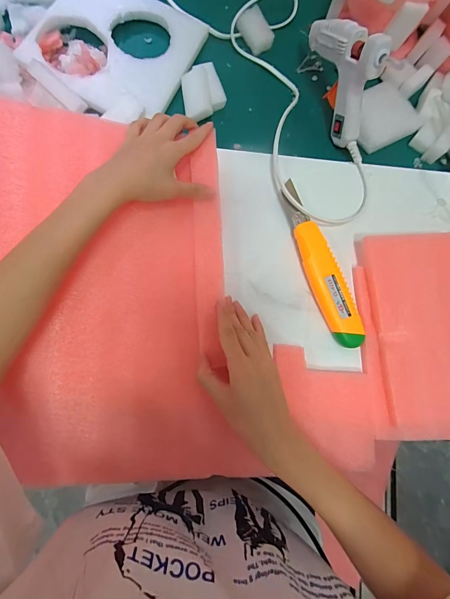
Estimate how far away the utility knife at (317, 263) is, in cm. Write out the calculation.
Opposite edges: (282, 195), (351, 348)
Real span across the line of sight ~ 18.6 cm
Apparent span = sqrt((351 - 282)**2 + (348 - 195)**2) = 168 px
Focal length ~ 300 px
Distance = focal length * real span / apparent span = 300 * 18.6 / 168 = 33.2 cm
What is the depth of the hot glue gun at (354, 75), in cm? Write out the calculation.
Opposite edges: (345, 19), (345, 148)
Real span across the line of sight ~ 14.4 cm
Apparent span = 148 - 19 = 129 px
Distance = focal length * real span / apparent span = 300 * 14.4 / 129 = 33.5 cm
